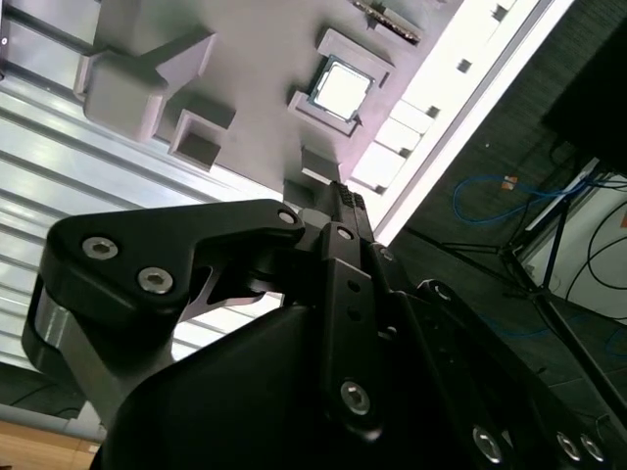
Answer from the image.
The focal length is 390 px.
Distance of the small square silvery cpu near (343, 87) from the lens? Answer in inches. Around 11.1 inches
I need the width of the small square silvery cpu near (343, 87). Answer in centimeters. Around 3.5 centimeters
